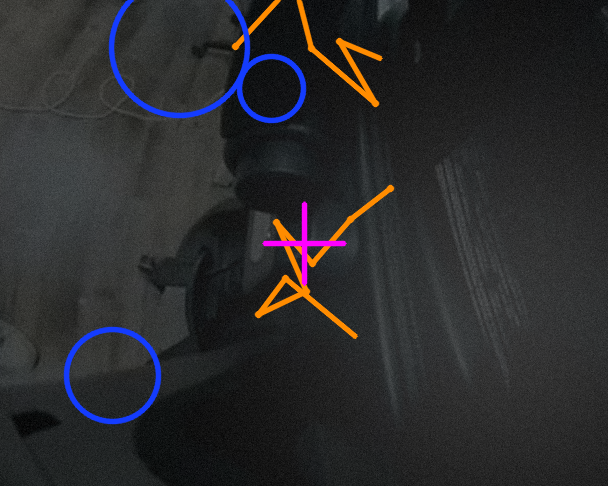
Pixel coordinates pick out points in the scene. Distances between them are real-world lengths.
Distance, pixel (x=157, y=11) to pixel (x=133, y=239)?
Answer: Around 43.0 in.
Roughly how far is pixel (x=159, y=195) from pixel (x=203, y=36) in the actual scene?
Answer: Roughly 34.7 in in a straight line.
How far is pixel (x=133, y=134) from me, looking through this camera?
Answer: Pixel (x=133, y=134) sits about 43.2 in away.
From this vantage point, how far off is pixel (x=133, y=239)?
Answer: 39.9 in or so.
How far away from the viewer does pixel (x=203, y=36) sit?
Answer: Maybe 54.8 in.
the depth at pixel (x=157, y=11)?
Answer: Somewhere near 49.9 in.
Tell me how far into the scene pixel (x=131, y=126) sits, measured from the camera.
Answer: About 43.2 in.
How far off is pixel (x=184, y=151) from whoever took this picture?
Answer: About 47.0 in.
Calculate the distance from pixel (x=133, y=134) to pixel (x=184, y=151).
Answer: 7.7 in
